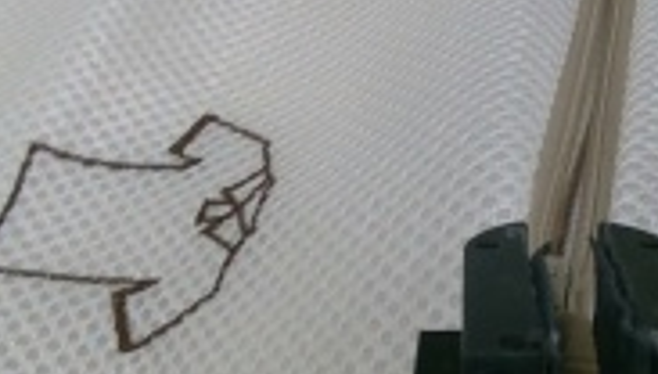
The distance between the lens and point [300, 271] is 18 cm.
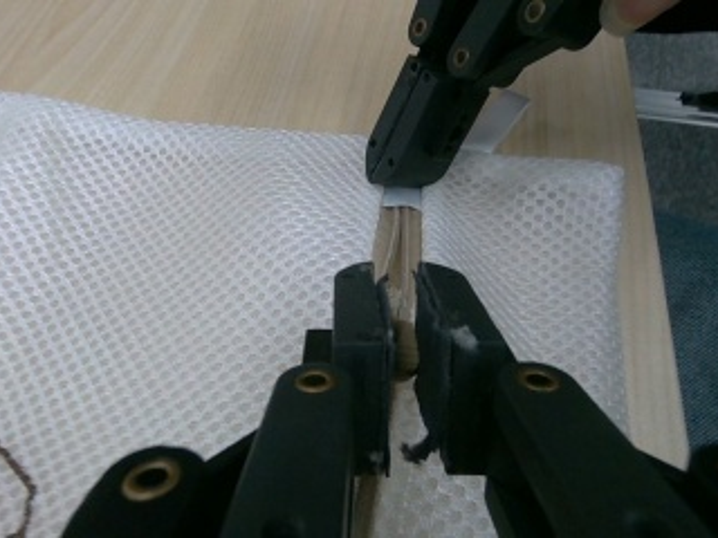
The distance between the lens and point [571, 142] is 19 cm.
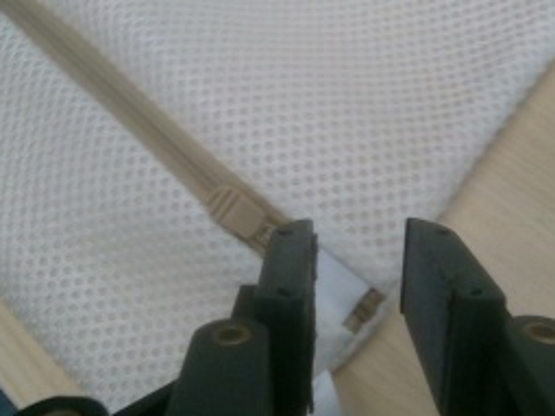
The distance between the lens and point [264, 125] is 16 cm.
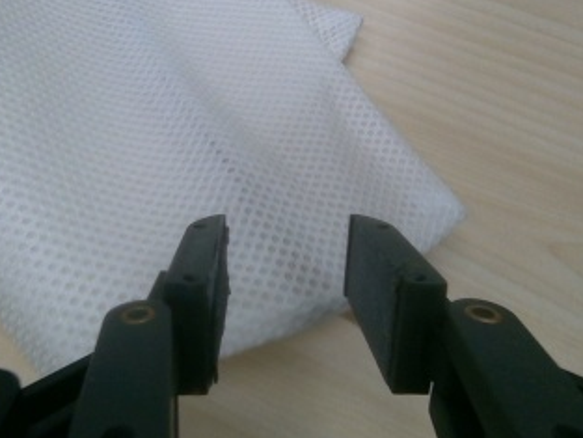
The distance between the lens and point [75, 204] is 13 cm.
